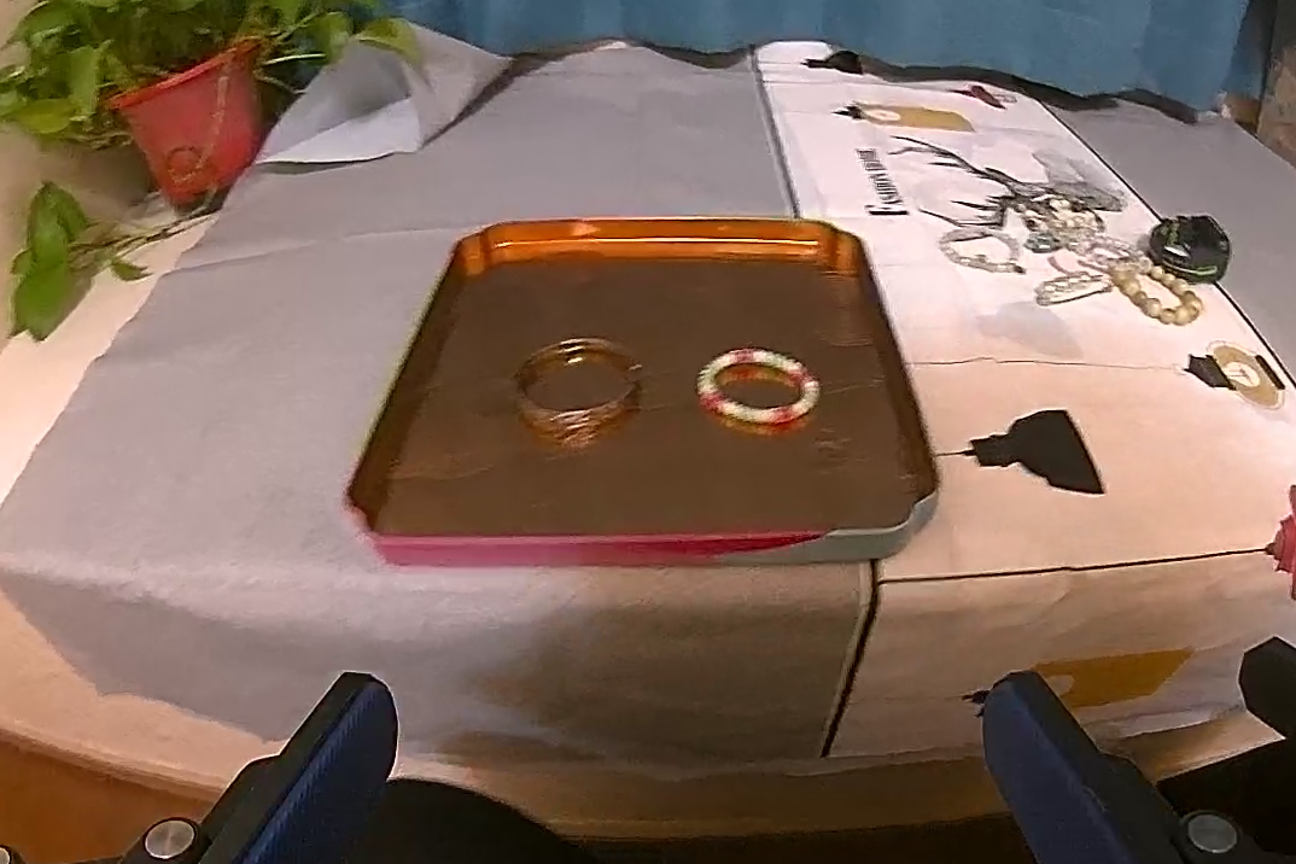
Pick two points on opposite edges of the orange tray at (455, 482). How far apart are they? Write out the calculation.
Real size ≈ 25.8 cm
Opposite edges: (390, 394), (910, 389)
Size in pixels = √((910 - 390)² + (394 - 389)²) = 520 px
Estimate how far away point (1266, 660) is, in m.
0.123
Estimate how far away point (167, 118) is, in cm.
48.4
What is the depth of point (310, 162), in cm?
59.1
